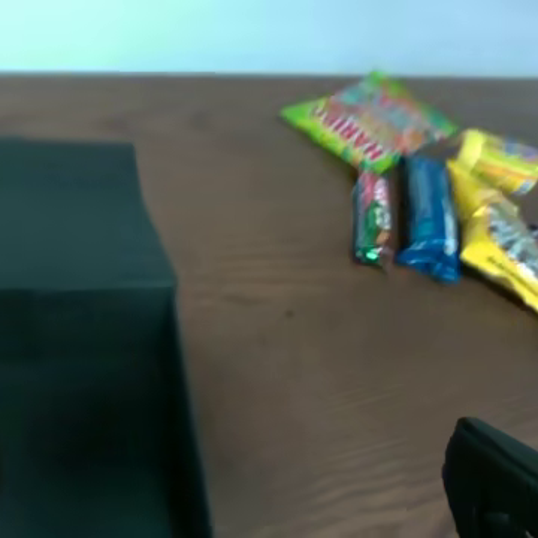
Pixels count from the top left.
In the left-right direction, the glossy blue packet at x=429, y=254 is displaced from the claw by 189 millimeters right.
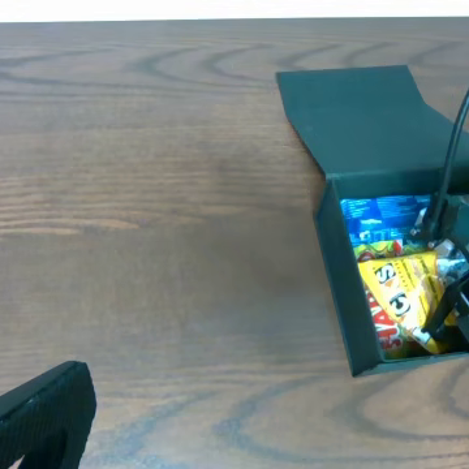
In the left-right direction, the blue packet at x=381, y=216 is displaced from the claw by 101 millimeters right.
